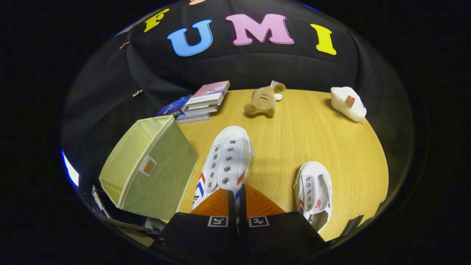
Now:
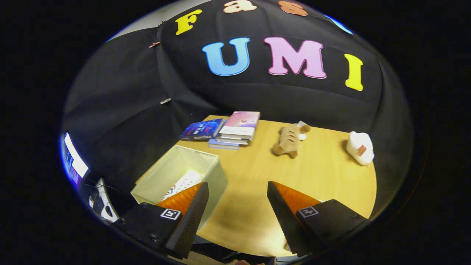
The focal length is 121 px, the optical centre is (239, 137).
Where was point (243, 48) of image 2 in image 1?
[205, 29]
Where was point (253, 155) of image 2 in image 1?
[225, 121]
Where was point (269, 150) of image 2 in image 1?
[242, 114]
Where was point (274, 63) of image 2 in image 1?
[238, 36]
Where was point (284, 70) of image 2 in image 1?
[249, 40]
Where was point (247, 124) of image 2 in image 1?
[215, 91]
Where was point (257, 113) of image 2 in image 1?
[226, 82]
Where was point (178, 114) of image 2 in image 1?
[151, 103]
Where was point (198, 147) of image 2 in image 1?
hidden
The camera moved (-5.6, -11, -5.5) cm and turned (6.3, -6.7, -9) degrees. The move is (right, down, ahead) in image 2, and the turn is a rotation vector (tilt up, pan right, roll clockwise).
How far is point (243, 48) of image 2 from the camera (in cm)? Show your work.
Match in image 1: (205, 29)
Lens distortion: too large to triangulate
Depth by eye ~ 53.0 cm
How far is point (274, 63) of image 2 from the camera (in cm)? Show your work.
Match in image 1: (238, 36)
Lens distortion: too large to triangulate
Depth by eye ~ 54.5 cm
